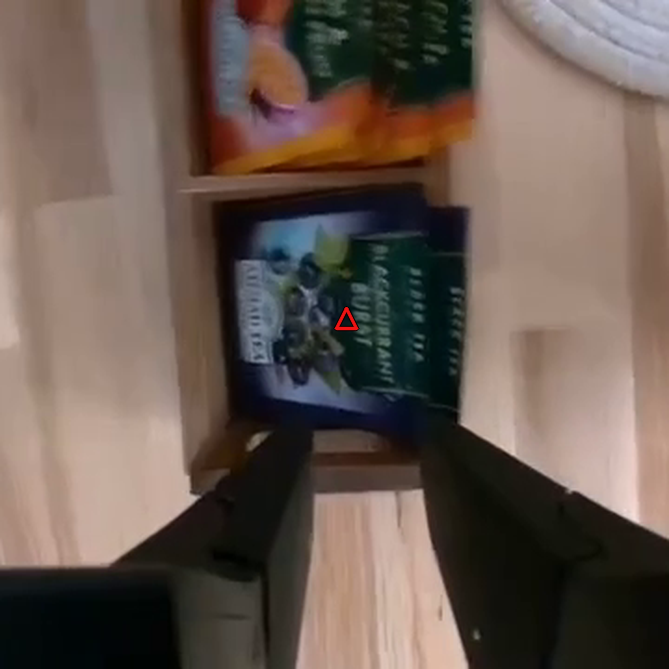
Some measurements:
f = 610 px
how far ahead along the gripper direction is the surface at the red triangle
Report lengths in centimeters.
6.4 centimetres.
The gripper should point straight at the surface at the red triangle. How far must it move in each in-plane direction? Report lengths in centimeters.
Left 0.3 centimetres, then up 0.1 centimetres.
